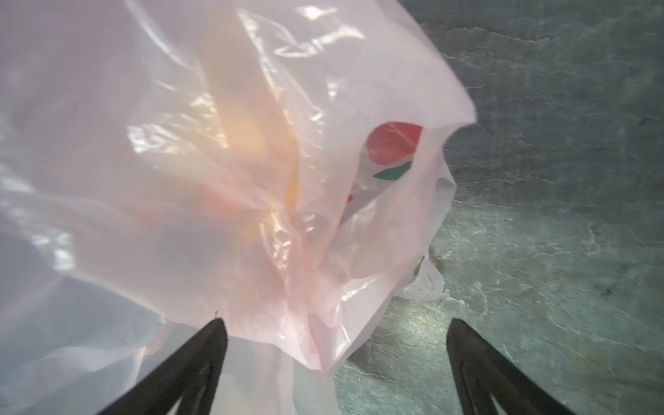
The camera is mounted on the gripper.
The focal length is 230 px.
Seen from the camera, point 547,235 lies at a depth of 181 millimeters.
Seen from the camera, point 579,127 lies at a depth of 172 millimeters.
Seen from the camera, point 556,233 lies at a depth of 179 millimeters.
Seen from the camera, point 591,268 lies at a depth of 173 millimeters.
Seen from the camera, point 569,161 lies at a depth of 174 millimeters.
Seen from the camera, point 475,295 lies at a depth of 198 millimeters.
